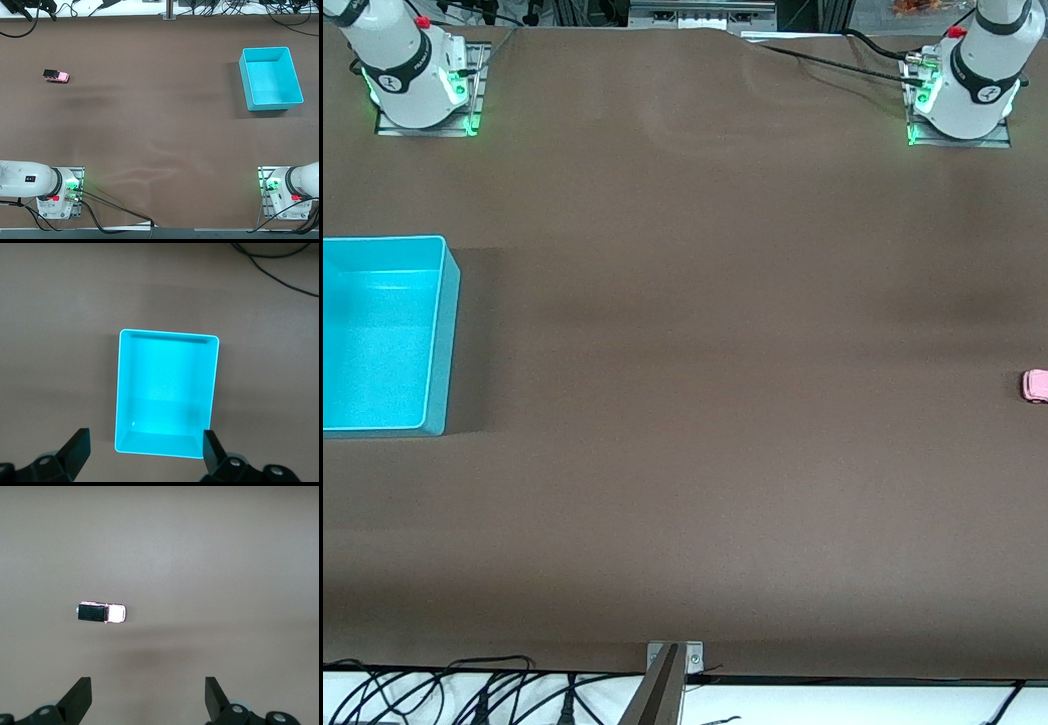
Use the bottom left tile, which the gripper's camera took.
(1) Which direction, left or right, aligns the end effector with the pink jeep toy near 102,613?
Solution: left
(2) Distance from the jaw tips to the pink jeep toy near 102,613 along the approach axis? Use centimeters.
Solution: 36.3
